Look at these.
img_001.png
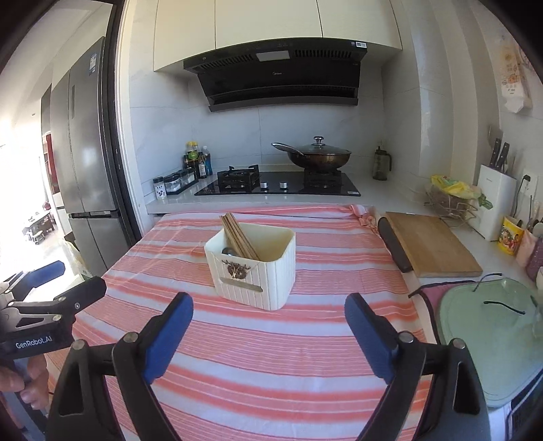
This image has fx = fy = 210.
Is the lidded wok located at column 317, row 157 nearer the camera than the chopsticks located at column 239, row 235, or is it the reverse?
The chopsticks
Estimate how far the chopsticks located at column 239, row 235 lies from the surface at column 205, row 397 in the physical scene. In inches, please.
13.0 in
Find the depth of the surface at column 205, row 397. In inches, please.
9.3 in
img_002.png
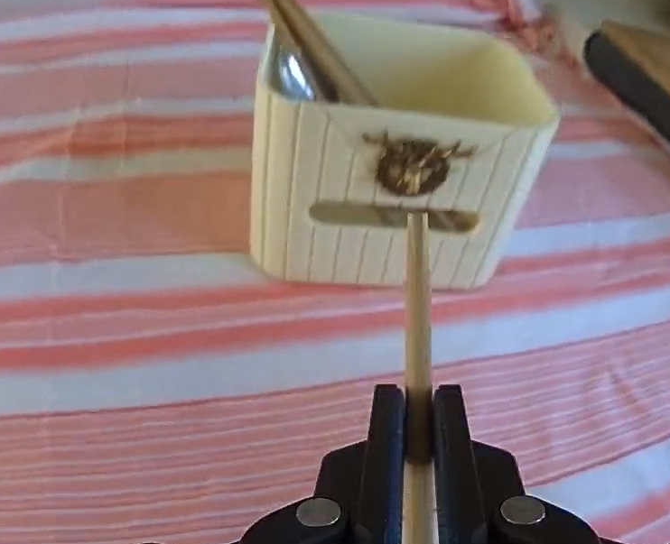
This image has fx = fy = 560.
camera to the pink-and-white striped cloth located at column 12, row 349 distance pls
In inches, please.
10.9 in
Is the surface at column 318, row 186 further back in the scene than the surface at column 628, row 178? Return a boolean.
False
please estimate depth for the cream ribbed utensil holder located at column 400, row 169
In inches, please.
10.9 in
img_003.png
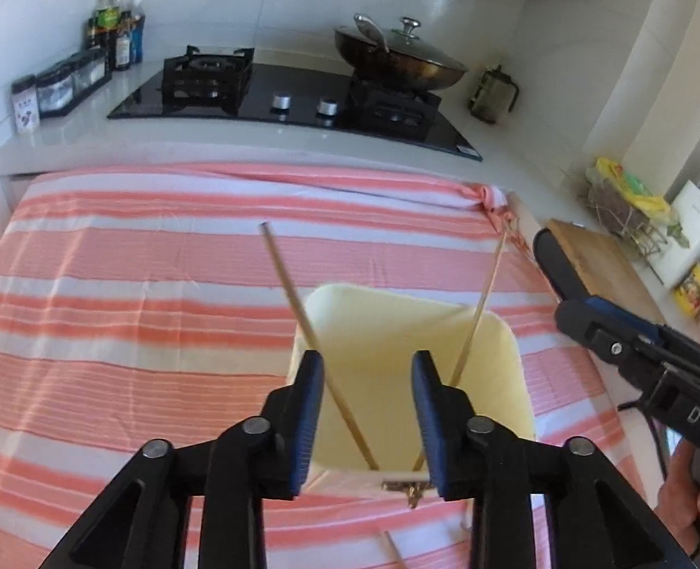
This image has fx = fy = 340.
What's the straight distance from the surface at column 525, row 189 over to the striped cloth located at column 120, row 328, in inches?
28.4 in
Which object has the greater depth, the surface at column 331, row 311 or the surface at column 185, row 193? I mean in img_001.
The surface at column 185, row 193
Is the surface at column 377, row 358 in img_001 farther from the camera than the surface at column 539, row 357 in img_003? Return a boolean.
False
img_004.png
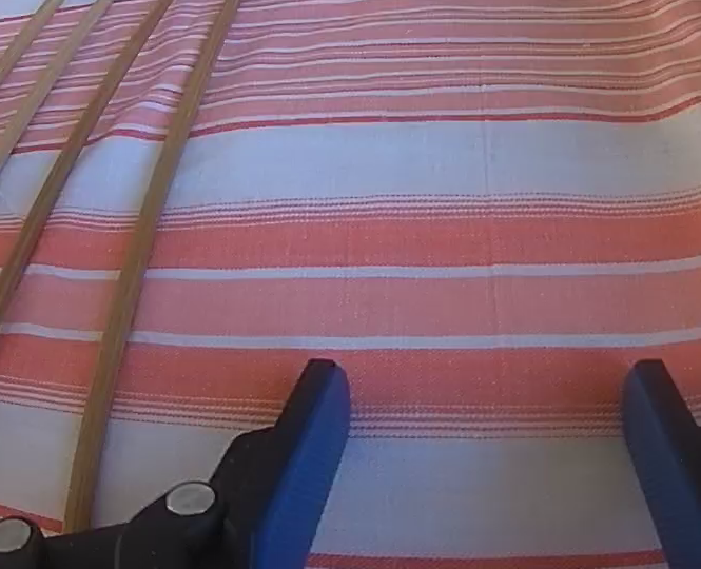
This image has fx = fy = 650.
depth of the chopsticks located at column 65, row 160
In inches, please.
7.1 in
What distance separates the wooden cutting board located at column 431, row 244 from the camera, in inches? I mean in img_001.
16.2 in
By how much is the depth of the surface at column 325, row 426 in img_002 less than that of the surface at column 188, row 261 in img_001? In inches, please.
11.4 in
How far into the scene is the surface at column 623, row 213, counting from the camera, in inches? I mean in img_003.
22.6 in
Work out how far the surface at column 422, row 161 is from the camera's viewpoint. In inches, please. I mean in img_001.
25.6 in
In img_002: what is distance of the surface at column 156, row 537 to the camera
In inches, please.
8.8 in
